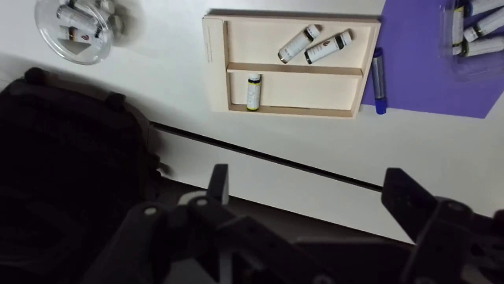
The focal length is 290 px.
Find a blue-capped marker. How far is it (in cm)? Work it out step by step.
Location: (379, 80)
Endpoints: (376, 47), (381, 114)
Apparent size = √((381 − 376)² + (114 − 47)²) = 67 px
True size ≈ 12.8 cm
Distance = focal length × true size ÷ apparent size = 290 × 12.8 ÷ 67 = 55.4 cm
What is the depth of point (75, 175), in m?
0.53
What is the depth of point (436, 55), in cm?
50.0
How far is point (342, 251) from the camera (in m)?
0.09
